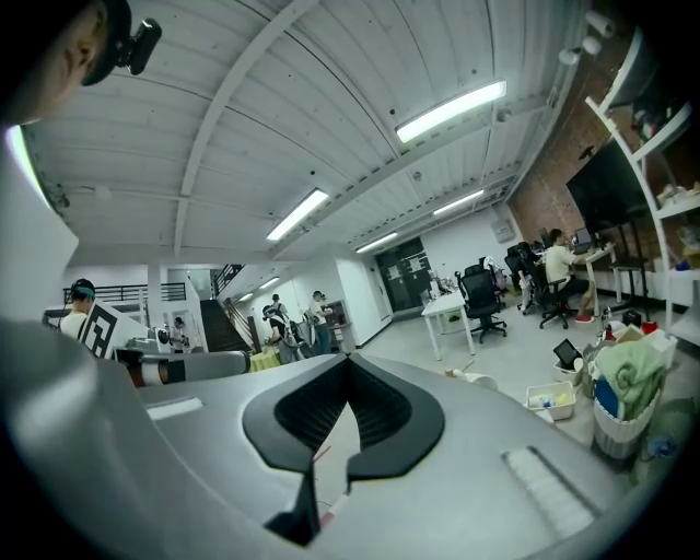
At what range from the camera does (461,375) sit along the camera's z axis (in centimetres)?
32.8

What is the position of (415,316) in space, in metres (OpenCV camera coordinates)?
(2.167, 1.446, 5.256)

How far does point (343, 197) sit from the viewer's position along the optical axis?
2428 millimetres

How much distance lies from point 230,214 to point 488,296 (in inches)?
165.55

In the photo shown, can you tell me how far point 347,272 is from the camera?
170.84 inches

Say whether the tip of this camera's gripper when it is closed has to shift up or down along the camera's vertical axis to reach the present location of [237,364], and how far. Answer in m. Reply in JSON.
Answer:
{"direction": "down", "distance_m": 0.033}

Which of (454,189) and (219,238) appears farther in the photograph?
(454,189)

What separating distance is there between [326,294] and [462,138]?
410.6 cm

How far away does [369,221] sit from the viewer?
3734 millimetres

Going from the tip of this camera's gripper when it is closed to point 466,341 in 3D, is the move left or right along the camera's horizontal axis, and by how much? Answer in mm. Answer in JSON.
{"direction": "right", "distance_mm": 1873}

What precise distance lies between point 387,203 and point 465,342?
291.5cm

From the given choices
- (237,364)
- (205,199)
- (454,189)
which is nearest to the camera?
(237,364)

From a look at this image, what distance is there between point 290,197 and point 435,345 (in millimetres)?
2947

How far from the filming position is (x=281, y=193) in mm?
2038

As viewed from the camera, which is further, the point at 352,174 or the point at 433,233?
the point at 433,233

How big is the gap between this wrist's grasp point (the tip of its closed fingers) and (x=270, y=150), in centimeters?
199.7

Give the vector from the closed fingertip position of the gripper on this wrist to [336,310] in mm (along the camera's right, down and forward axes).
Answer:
(-360, 860, 3966)

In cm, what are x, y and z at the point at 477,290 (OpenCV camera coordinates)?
(212.7, 27.9, 236.5)

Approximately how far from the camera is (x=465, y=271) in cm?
256.4

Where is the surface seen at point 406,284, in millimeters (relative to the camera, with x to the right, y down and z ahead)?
(1889, 377, 5437)

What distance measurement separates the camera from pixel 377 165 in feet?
6.69

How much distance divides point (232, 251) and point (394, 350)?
3.89 m

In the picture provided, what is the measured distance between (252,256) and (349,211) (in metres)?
2.30

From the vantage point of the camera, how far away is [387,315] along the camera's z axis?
17.778 ft

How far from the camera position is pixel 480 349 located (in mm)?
1816

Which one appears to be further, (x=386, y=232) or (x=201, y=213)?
(x=386, y=232)

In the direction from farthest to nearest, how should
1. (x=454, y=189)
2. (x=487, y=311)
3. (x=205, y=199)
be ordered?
1. (x=454, y=189)
2. (x=487, y=311)
3. (x=205, y=199)
